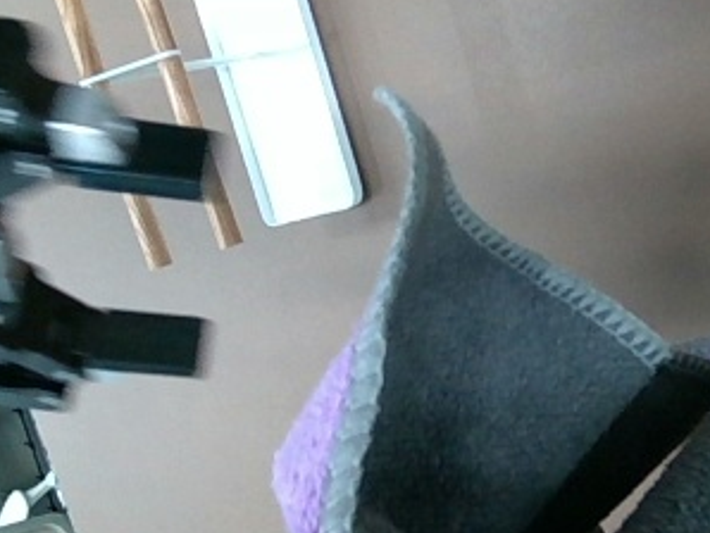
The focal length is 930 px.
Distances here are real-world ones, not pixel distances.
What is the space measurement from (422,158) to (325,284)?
1.571 ft

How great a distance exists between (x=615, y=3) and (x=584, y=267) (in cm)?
14.0

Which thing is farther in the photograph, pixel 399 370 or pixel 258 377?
pixel 258 377

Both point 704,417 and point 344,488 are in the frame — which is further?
point 704,417

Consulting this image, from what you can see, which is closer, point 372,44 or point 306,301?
point 372,44

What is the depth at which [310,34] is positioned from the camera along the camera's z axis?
23.25 inches

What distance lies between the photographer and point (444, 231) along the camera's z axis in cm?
18.2

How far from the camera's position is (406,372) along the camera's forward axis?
17.5 cm

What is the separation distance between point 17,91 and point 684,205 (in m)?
0.304

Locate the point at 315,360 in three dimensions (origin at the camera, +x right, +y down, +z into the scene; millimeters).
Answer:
(-28, 70, 690)

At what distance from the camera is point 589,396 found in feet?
0.615

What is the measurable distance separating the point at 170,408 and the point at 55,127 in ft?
1.932

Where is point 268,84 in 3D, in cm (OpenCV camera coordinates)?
(-5.7, -12.2, 62.8)

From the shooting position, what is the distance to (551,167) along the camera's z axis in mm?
493

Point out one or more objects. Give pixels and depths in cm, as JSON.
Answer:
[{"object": "thin metal crosspiece", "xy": [175, 65], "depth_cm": 57.8}]

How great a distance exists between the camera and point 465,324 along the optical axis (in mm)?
181

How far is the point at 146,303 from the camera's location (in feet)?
2.769

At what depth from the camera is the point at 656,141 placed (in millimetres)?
444
